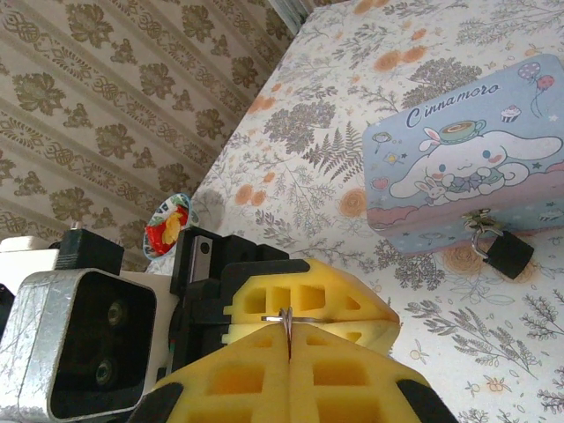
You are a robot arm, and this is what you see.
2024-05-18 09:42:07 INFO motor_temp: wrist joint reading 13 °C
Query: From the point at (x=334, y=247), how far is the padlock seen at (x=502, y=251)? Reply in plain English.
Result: It's about 18.3 cm.
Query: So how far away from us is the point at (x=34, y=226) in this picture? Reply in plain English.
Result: 60.3 cm from the camera.
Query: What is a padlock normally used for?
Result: It is used to keep something such as a box or door locked shut.
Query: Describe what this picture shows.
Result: A gripper with yellow fingers holds a small metal object over a floral-patterned surface, with a locked pale blue Cinnamoroll box on the right and a small bowl of red and yellow items by a patterned wall.
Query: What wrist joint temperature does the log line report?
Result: 13 °C
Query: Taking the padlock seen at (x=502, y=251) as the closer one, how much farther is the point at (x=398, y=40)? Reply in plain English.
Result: 23.7 cm farther.
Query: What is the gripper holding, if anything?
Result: It is holding a small, thin silvery metal object, which may be a key, between its yellow fingers.
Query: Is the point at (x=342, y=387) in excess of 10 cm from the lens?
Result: no
